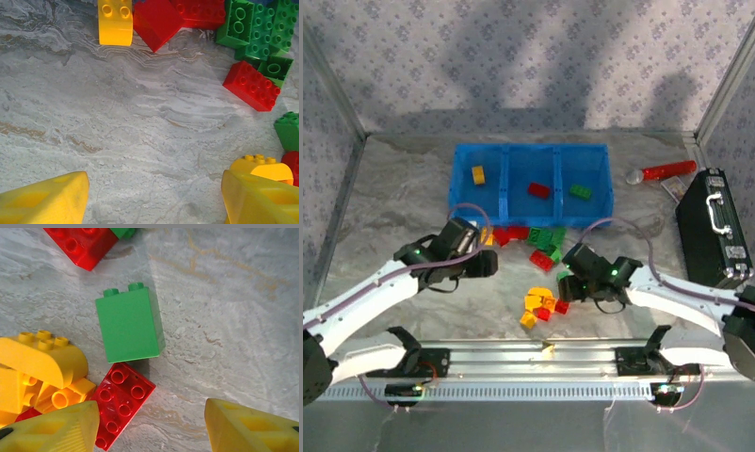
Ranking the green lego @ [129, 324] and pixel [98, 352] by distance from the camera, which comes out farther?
pixel [98, 352]
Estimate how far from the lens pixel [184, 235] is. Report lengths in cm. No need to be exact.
12 cm.
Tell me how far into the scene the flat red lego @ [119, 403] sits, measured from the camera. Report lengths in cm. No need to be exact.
12 cm, roughly.
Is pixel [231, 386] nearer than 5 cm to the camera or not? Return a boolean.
False
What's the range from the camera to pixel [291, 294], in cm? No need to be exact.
Maybe 11 cm.
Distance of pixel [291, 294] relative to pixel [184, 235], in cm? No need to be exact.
I'd say 8 cm.
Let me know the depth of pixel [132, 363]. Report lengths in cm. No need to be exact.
14 cm.
